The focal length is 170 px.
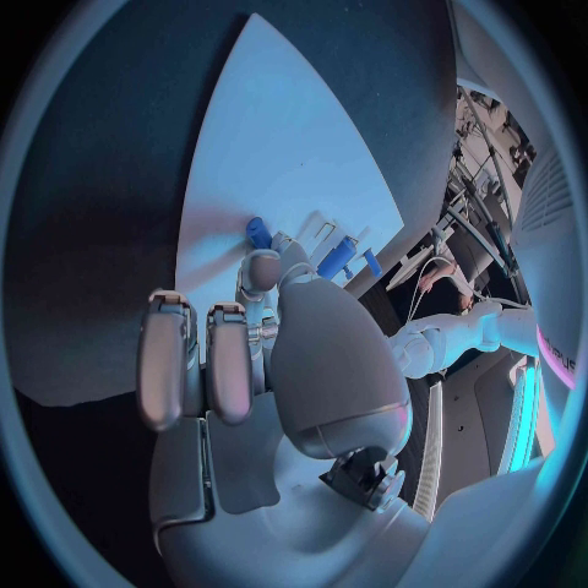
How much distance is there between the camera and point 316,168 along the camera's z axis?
10.9 centimetres

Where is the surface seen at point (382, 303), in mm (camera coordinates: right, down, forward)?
(1309, 109, 2102)

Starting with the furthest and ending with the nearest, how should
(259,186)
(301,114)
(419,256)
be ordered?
(419,256) → (259,186) → (301,114)

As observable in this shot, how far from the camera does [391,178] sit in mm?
160

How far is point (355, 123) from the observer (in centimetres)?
9.1

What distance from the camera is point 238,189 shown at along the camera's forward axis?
93mm

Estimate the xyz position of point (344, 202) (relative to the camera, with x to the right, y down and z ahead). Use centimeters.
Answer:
(5.7, -7.5, 15.5)

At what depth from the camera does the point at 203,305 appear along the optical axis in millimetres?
167

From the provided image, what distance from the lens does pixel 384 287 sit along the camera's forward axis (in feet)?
7.704

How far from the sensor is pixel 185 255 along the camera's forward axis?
107mm

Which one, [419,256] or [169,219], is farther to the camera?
[419,256]

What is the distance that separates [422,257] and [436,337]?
1.442 metres

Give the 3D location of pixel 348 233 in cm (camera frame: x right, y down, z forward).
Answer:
(6.5, -5.3, 17.1)

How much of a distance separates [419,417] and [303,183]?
265.1cm

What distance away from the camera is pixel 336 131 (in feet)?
0.297

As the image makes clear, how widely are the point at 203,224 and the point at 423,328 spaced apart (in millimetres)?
448

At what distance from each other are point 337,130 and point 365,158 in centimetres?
4.8

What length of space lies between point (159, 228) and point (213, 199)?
3.9cm

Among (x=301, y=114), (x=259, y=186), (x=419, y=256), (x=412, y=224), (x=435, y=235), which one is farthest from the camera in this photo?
(x=419, y=256)

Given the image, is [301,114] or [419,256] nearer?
[301,114]

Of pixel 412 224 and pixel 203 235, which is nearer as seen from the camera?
pixel 203 235

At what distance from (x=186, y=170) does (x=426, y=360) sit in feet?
1.441

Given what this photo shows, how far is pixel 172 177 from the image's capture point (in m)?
0.067
